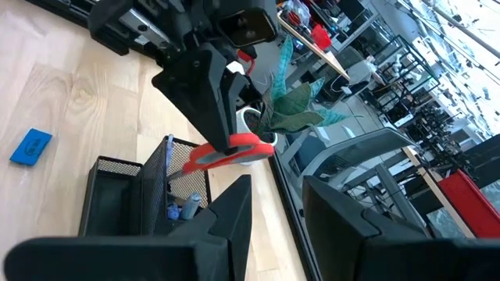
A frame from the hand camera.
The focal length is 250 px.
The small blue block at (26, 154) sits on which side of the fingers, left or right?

left

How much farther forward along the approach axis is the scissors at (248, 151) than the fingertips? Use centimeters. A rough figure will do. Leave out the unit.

8

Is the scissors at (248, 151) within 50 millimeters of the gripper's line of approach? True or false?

true

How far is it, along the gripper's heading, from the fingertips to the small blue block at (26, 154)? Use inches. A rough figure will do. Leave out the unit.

6

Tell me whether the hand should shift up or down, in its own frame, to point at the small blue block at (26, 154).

down

